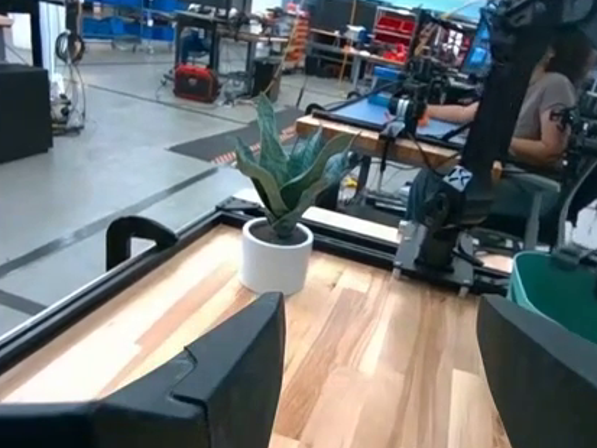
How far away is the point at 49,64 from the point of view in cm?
399.7

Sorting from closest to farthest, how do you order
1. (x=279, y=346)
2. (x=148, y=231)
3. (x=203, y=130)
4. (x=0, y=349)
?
1. (x=279, y=346)
2. (x=0, y=349)
3. (x=148, y=231)
4. (x=203, y=130)

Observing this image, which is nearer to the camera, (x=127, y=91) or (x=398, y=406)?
(x=398, y=406)

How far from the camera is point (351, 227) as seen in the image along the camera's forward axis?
0.852 m

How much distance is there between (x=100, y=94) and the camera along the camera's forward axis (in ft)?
17.384

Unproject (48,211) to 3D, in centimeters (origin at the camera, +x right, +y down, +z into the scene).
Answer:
(-132.6, -6.3, 265.6)

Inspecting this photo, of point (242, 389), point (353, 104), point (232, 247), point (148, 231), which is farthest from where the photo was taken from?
point (353, 104)

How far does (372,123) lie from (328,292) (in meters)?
1.336

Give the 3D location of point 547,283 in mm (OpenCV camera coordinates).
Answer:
(327, 79, 579)

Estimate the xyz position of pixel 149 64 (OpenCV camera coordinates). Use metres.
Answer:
(-1.899, -2.061, 6.332)

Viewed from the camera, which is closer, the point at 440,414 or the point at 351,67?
the point at 440,414

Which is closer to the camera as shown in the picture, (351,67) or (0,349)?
(0,349)

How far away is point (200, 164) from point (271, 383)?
146.65 inches

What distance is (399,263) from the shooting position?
2.363 feet

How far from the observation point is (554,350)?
72mm

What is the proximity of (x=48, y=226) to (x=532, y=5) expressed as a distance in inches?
99.30

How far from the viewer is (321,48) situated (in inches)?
206.78

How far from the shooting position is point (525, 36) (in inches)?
22.15

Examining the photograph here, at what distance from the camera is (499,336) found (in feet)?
0.296

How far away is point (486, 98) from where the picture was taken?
619 mm

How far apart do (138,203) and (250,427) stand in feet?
9.829

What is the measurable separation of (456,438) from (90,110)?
4872 mm

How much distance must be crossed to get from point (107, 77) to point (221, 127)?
1.890 m
